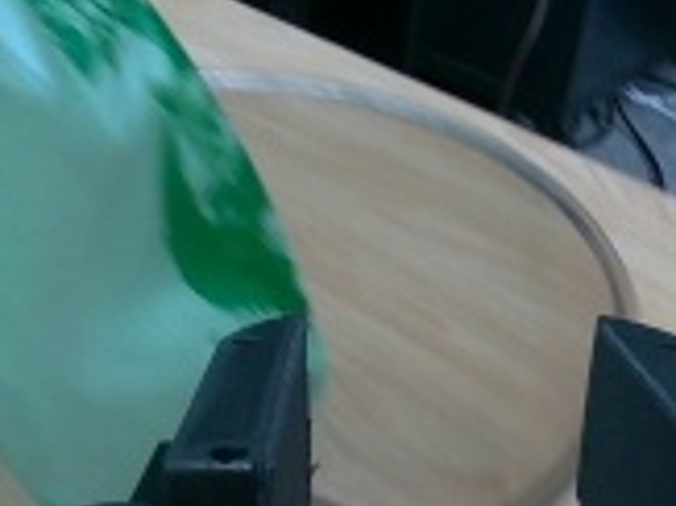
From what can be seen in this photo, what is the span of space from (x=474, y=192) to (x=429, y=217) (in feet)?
0.05

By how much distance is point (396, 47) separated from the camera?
1.77 meters

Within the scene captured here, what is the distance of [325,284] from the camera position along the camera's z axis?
0.871ft

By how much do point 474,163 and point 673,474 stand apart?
155 millimetres

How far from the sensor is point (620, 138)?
188.8cm

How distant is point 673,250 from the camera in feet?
1.57

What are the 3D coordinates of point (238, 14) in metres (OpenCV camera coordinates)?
(-0.074, -0.177, 0.704)

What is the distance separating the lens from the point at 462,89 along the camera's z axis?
1747 millimetres

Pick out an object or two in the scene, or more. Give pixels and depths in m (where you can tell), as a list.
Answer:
- bag (22,167)
- container (516,167): 0.219 m

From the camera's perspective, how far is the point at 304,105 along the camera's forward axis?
0.25 m

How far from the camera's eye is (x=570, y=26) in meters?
1.61

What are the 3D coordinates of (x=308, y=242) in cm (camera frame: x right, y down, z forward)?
(-0.8, -0.2, 26.2)

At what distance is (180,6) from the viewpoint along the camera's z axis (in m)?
0.71
